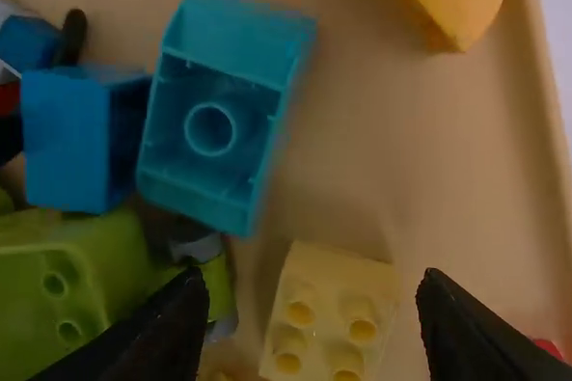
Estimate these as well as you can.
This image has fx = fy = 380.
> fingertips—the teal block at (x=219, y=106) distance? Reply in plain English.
The straight-line distance between the gripper tips and the teal block at (x=219, y=106) is 5.1 cm.
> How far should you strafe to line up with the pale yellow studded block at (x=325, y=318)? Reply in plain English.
Seen from the wrist camera, the pale yellow studded block at (x=325, y=318) is offset from the fingertips by 0.4 cm to the right.
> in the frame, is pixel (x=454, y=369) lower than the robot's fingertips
Yes.
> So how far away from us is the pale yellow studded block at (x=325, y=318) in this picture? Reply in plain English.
The camera sees the pale yellow studded block at (x=325, y=318) at a depth of 10.0 cm.
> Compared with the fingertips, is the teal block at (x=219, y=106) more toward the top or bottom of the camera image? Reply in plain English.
The teal block at (x=219, y=106) is closer to the top edge than the fingertips.
